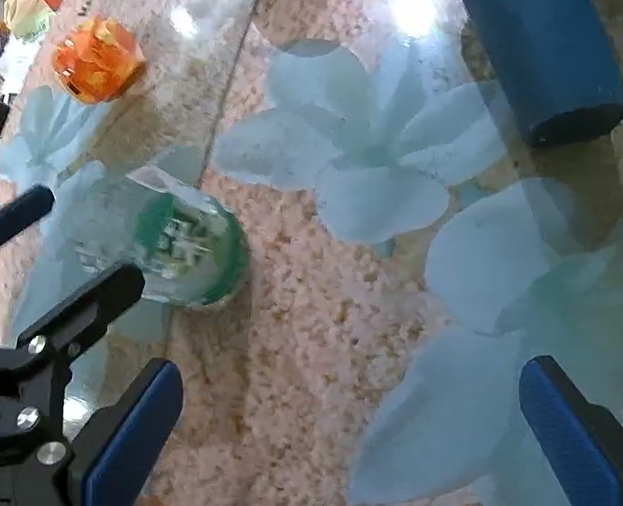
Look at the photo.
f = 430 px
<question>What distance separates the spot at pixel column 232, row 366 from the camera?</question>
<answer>Approximately 240 mm.</answer>
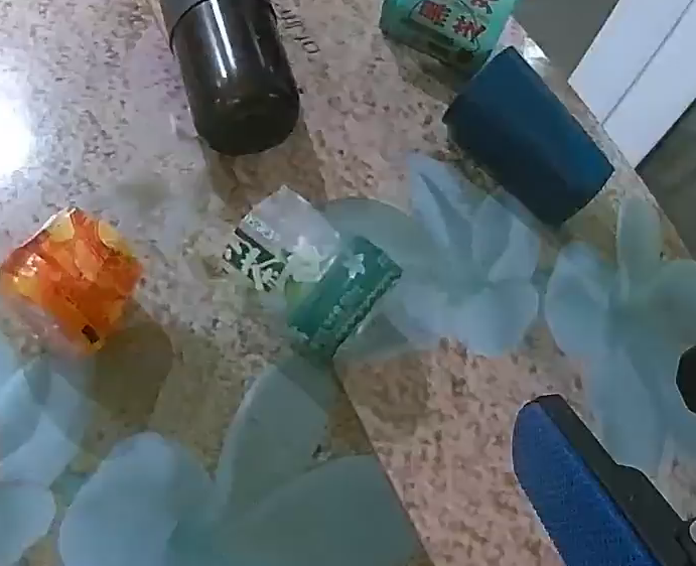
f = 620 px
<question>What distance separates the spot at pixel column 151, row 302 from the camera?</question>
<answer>Approximately 336 mm.</answer>
